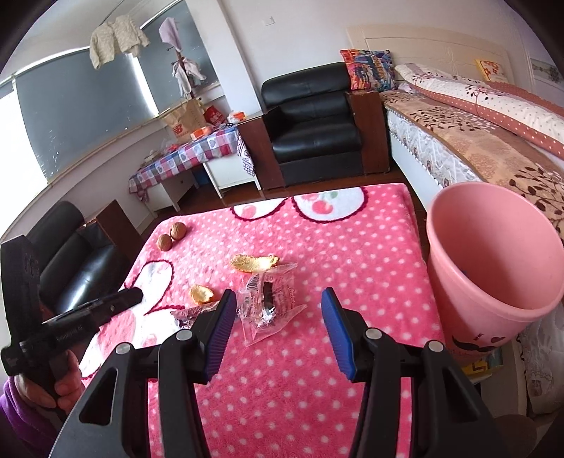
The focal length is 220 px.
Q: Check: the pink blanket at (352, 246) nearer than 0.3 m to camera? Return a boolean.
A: True
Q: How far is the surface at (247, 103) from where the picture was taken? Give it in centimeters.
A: Around 166.1 cm.
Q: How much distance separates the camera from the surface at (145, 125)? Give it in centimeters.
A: Around 179.2 cm.
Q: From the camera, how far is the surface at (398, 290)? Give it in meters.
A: Around 0.189 m.
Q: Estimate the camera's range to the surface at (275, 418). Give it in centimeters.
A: Around 13.7 cm.
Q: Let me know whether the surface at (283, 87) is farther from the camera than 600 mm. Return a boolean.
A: True
